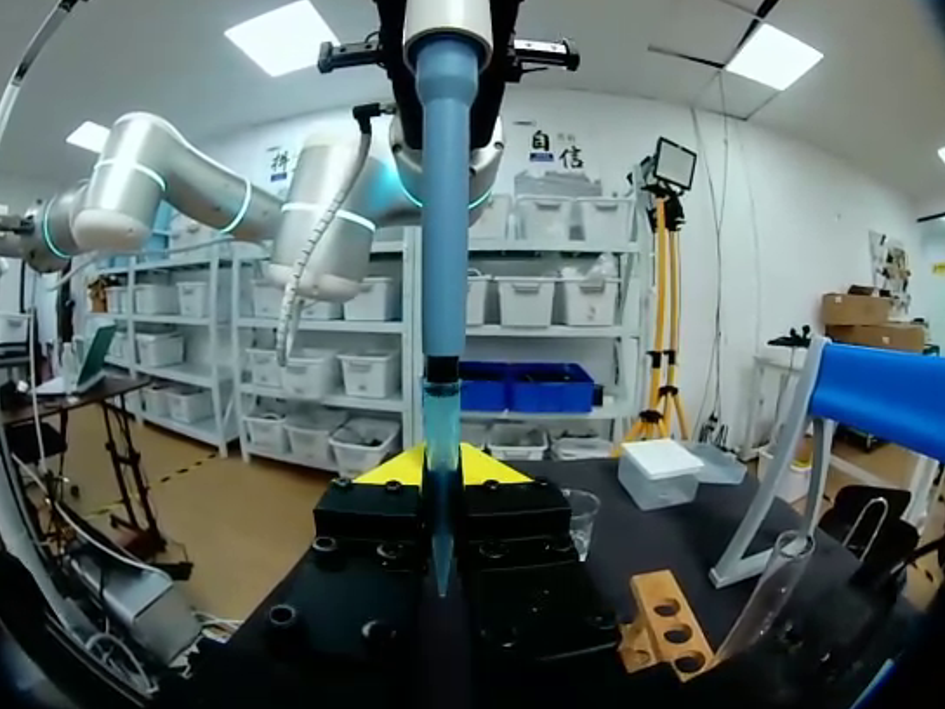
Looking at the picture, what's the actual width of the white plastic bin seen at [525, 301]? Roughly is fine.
Approximately 25 centimeters.
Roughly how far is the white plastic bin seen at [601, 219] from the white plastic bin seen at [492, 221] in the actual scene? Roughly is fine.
Approximately 56 centimeters.
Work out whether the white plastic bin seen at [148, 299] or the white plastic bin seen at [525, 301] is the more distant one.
The white plastic bin seen at [148, 299].
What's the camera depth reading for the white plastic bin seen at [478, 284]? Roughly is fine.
Approximately 173 centimeters.
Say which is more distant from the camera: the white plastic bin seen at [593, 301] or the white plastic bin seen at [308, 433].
The white plastic bin seen at [308, 433].
